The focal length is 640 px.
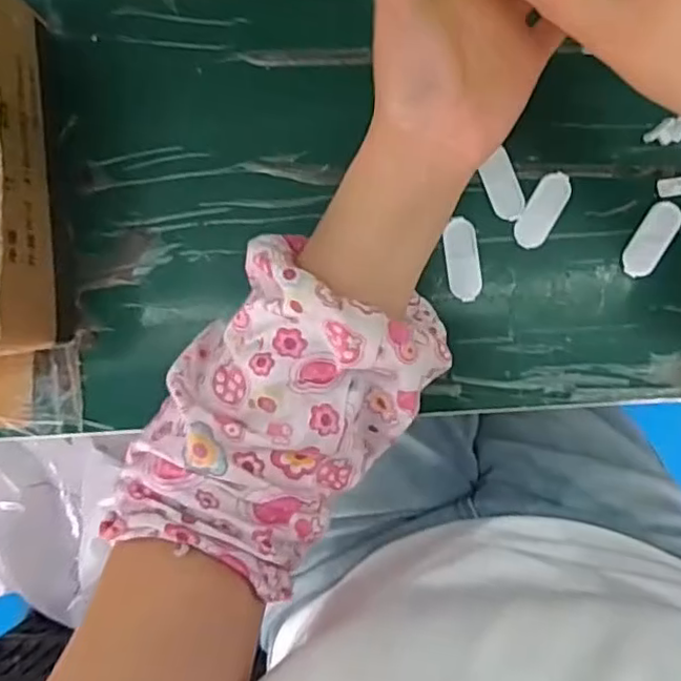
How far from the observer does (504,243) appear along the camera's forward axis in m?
0.383

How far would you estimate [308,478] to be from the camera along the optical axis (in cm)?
33.9

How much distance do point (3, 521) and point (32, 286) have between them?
0.654m

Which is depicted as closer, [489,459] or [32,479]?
[489,459]

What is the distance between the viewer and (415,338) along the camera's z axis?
30.5 centimetres

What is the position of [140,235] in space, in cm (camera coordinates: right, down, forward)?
(-12.1, -6.8, 40.5)

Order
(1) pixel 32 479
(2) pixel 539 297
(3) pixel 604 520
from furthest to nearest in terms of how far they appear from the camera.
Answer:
(1) pixel 32 479
(3) pixel 604 520
(2) pixel 539 297

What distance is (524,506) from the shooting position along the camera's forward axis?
46.5 cm

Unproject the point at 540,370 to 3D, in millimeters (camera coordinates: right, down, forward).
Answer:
(124, 16, 388)

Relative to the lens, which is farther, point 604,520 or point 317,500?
point 604,520

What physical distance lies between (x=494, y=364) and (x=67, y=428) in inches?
10.23

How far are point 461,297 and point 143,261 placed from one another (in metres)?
0.197

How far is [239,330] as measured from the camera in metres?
0.327

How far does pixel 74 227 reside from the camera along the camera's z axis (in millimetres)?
405

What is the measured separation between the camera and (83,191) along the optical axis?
40.9cm

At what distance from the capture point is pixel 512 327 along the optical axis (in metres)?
0.389

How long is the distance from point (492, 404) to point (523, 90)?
0.185 metres

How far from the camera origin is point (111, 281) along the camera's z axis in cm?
41.0

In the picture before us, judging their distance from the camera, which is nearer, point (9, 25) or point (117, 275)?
point (9, 25)

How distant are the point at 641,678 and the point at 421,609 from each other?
9.6 cm

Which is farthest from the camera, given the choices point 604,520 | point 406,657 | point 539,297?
point 604,520

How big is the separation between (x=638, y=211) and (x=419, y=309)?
6.01 inches

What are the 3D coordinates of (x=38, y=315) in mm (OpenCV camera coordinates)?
(-159, -17, 362)
